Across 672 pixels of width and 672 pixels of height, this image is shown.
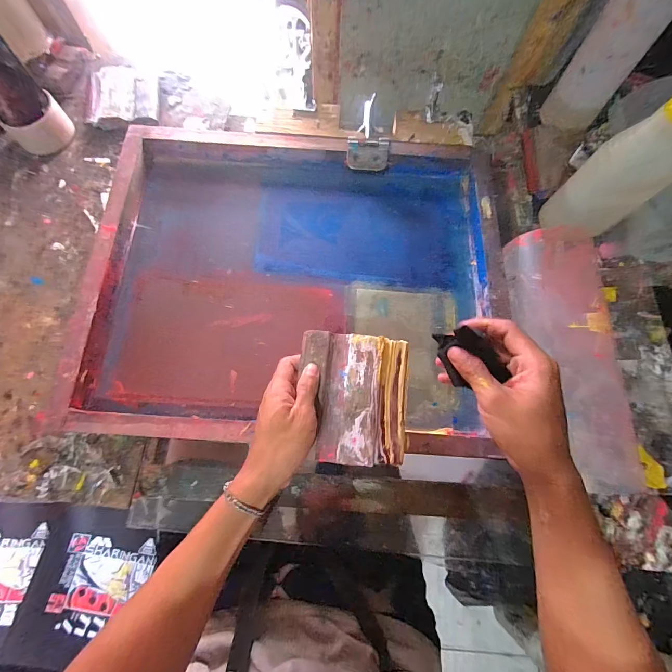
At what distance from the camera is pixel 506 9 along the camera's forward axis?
0.523 m

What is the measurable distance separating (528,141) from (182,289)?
59.1 centimetres

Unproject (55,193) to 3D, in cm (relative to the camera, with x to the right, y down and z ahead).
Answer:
(-43.0, -21.8, 52.8)

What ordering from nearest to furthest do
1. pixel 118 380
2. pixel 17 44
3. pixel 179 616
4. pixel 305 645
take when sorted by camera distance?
pixel 179 616 → pixel 305 645 → pixel 118 380 → pixel 17 44

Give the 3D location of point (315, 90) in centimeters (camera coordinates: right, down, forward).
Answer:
(-3.9, -48.4, 68.0)

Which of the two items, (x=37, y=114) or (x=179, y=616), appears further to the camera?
(x=37, y=114)

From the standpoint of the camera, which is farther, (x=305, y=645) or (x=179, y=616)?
(x=305, y=645)

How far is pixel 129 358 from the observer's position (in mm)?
447

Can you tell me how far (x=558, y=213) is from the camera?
488 millimetres

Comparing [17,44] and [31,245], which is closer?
[31,245]

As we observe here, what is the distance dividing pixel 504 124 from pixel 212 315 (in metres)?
0.662

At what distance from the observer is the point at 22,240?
19.33 inches

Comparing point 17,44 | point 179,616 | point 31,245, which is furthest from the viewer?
point 17,44

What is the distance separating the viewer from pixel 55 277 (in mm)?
491

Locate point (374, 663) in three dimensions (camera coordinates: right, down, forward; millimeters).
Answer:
(41, 352, 371)

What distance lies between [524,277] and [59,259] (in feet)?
2.106

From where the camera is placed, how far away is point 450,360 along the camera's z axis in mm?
319

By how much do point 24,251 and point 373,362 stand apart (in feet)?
1.691

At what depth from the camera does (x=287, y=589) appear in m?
0.410

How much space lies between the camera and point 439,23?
21.48 inches

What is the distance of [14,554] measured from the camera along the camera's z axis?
94.1cm

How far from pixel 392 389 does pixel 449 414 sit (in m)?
0.133

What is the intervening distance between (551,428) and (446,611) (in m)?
0.907
